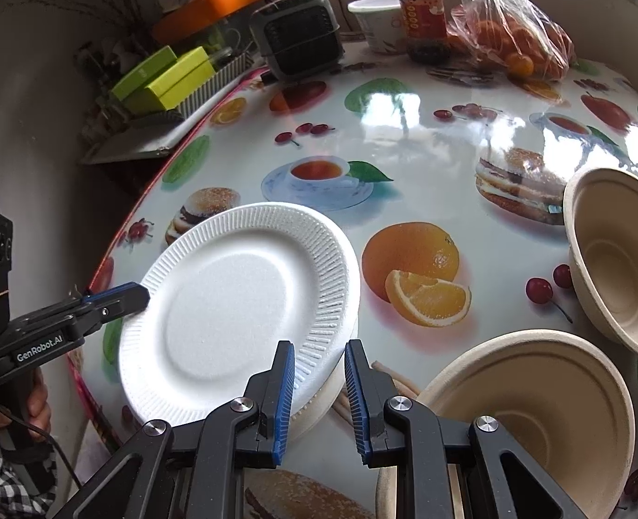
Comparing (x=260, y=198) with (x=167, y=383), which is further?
(x=260, y=198)

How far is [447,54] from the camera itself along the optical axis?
0.296 meters

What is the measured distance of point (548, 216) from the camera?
162 mm

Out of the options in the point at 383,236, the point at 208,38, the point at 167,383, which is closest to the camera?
the point at 167,383

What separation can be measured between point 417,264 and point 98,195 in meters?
1.193

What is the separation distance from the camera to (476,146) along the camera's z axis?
0.699ft

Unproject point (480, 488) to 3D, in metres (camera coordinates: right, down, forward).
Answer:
(0.041, 0.056, 0.046)

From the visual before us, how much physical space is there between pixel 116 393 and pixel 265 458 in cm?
24.3

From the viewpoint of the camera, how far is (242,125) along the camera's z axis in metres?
0.351

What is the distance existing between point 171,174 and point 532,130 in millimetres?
441

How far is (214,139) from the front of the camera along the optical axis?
14.07 inches

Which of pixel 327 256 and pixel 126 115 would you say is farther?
pixel 126 115

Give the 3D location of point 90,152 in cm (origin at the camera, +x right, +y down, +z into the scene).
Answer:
(-82.8, -40.5, 73.9)

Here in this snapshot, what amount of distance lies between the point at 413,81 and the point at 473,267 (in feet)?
0.855

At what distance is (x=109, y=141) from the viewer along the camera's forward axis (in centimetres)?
70.8

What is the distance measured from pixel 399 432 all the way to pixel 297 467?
0.105 meters

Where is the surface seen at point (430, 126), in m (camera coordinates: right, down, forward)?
(0.108, -0.129, 0.241)

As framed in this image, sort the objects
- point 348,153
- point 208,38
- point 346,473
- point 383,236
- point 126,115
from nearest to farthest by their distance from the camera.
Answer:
point 346,473, point 383,236, point 348,153, point 208,38, point 126,115

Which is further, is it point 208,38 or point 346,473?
point 208,38

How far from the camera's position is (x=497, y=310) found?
0.147 meters

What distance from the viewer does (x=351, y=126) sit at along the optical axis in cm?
27.3

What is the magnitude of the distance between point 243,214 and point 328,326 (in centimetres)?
11.1

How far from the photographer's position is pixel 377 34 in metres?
0.332
